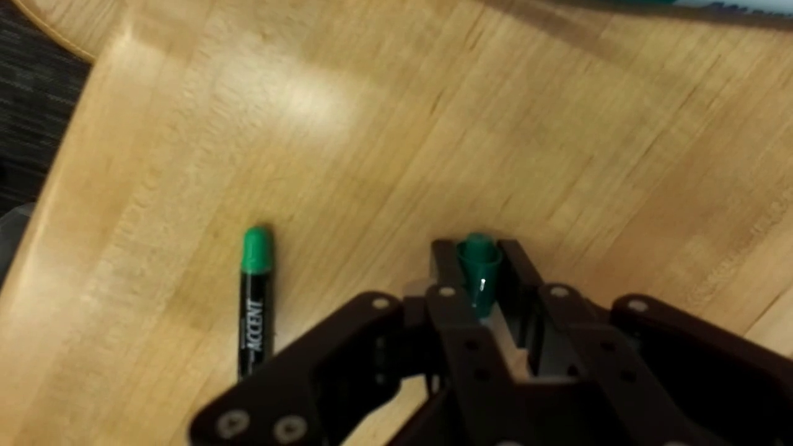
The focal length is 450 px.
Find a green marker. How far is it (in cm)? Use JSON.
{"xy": [481, 275], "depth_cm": 15.3}
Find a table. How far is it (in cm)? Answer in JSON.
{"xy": [372, 124], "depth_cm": 15.7}
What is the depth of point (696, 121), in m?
0.163
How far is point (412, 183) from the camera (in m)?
0.164
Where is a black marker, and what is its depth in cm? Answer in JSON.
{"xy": [255, 310], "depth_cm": 16.5}
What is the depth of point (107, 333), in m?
0.177
